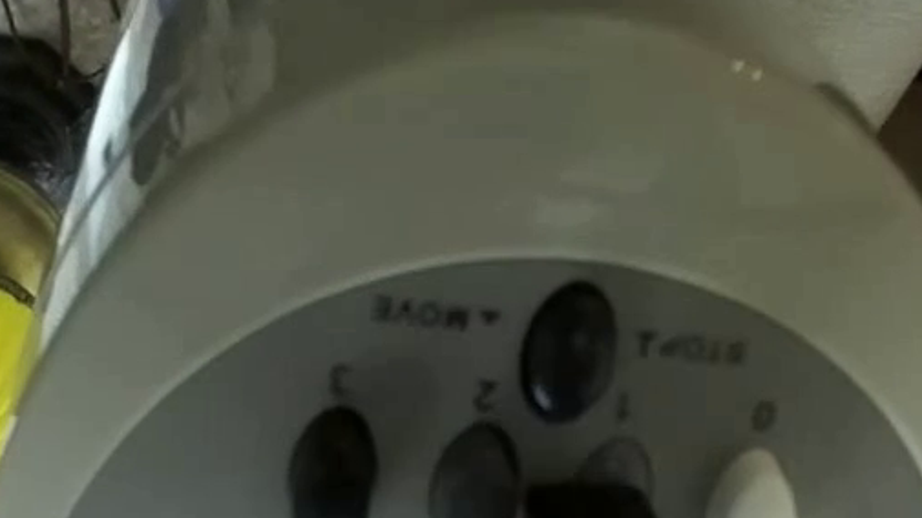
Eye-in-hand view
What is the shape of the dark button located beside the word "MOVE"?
Oval
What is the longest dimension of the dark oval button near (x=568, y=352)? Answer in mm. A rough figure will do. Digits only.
17
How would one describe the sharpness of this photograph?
Somewhat blurry
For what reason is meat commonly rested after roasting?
Resting helps the meat retain its juices when it is carved.
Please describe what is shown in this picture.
The picture shows an upside-down close-up of the rounded, pale base of an appliance, with a curved grey control panel bearing several buttons, printed numbers and words.
